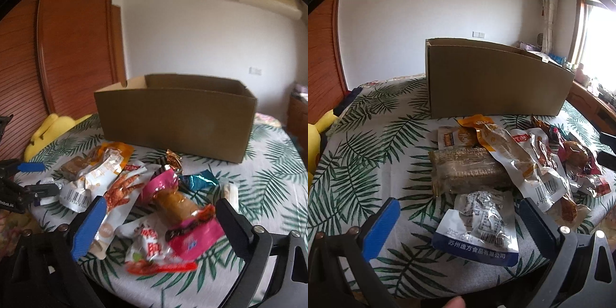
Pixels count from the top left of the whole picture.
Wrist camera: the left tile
The range from the camera to point (x=283, y=115) is 1.436 metres.
From the lens, point (x=44, y=214) is about 0.170 metres away.
The camera sees the pink pack near (x=184, y=220) at a depth of 0.137 metres.
The distance from the camera to point (x=203, y=184) is 0.195 metres.
Between point (x=277, y=161) and the pink pack near (x=184, y=220), the distance is 0.247 metres.
